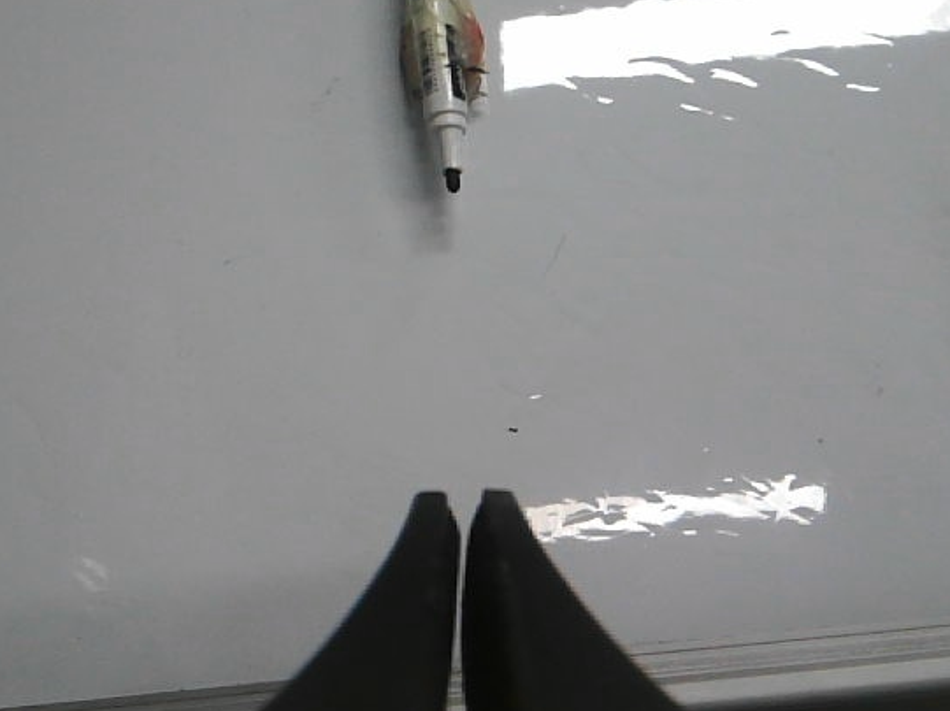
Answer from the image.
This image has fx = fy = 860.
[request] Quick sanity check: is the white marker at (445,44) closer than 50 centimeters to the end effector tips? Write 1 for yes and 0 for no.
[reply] 1
